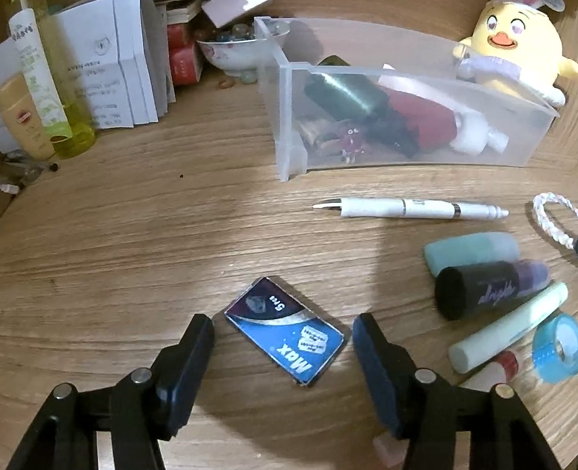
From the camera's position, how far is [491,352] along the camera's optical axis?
100 mm

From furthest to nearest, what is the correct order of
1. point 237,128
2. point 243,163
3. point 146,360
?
1. point 237,128
2. point 243,163
3. point 146,360

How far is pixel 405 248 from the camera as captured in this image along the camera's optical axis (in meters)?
0.153

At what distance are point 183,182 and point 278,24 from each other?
182 mm

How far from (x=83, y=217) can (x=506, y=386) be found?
244mm

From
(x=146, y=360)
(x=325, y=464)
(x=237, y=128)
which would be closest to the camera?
(x=325, y=464)

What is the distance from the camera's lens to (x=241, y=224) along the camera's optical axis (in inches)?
6.38

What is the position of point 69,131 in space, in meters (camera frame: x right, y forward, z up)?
(-0.199, 0.192, 0.098)

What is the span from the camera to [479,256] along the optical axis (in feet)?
0.440

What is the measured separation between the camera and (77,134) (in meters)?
0.202

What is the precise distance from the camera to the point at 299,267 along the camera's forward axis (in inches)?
5.71

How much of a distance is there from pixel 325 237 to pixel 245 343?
0.072m

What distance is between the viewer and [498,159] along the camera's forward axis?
8.00 inches

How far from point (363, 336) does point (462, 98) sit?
162 millimetres

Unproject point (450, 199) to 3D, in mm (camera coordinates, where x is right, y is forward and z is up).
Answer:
(115, 180, 26)

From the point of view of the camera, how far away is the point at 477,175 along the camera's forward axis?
0.199m

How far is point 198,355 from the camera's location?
0.089 metres

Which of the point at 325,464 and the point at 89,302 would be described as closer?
the point at 325,464

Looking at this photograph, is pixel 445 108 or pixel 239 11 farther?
pixel 239 11

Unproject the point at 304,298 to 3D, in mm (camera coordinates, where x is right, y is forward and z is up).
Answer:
(7, 135, -30)

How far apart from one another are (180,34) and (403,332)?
30.5 centimetres

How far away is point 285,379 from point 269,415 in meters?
0.017
